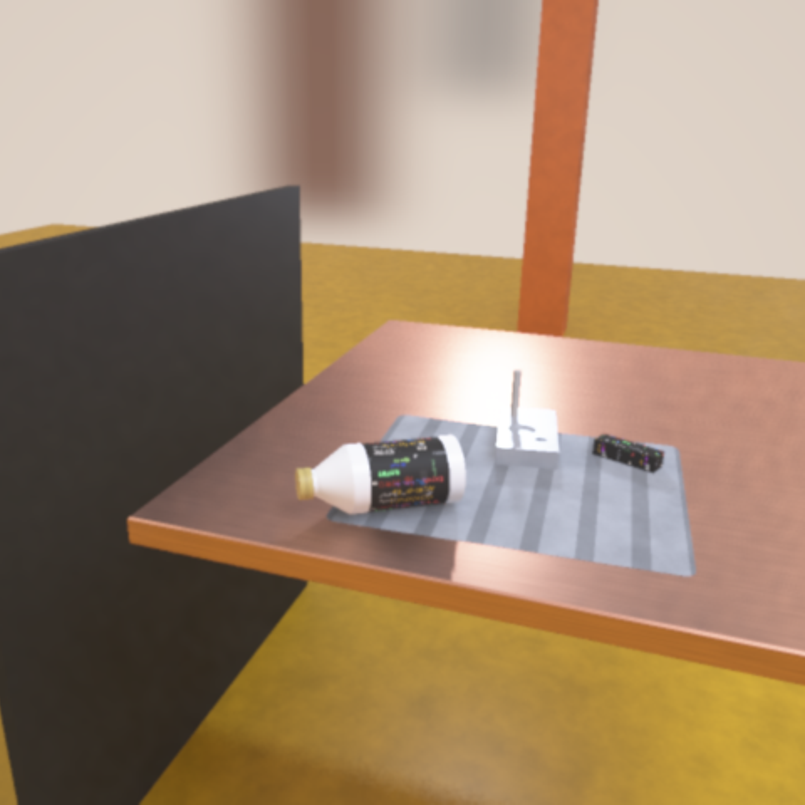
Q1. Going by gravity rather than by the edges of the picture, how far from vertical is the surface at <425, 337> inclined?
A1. roughly 90 degrees

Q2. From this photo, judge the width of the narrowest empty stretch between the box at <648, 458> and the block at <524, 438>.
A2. roughly 41 mm

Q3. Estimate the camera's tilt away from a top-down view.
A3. roughly 69 degrees

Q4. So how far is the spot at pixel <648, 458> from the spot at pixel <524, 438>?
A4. roughly 135 mm

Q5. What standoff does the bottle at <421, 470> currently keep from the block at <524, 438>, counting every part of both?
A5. roughly 83 mm

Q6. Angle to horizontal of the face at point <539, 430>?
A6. roughly 4 degrees

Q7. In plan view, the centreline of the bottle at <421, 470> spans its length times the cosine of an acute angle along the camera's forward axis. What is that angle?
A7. roughly 73 degrees

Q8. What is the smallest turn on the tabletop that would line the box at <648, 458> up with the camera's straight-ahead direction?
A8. roughly 50 degrees

